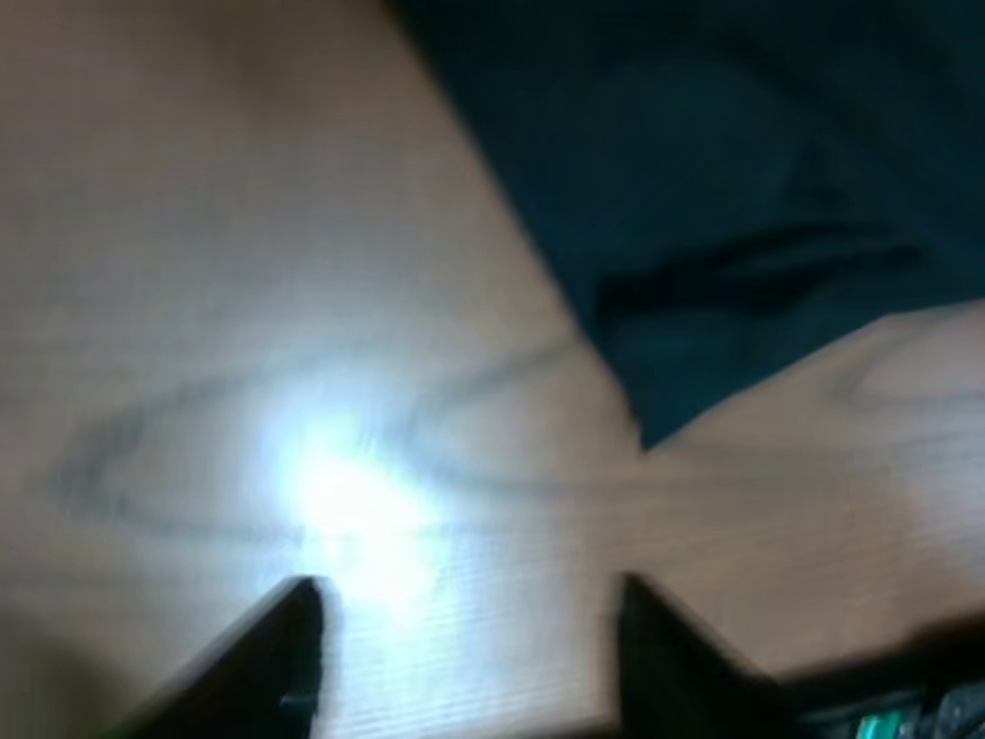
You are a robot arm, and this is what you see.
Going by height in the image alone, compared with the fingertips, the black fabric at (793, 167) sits higher.
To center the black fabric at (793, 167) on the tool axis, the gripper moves 12.7 cm to the right and 3.1 cm up.
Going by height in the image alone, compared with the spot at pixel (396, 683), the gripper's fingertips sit higher.
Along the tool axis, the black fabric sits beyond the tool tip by 18.6 cm.
